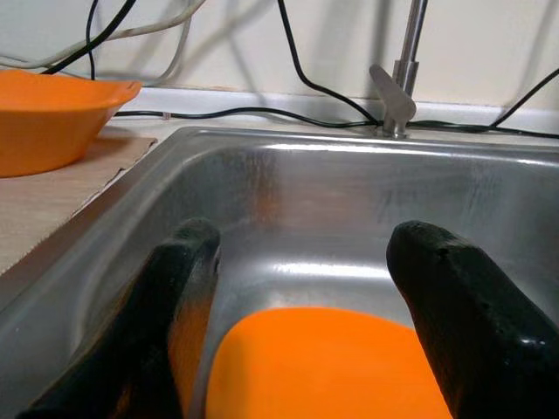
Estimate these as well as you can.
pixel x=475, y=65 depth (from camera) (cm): 47
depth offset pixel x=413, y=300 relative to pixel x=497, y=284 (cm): 2
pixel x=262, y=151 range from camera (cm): 39
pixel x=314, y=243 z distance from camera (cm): 44
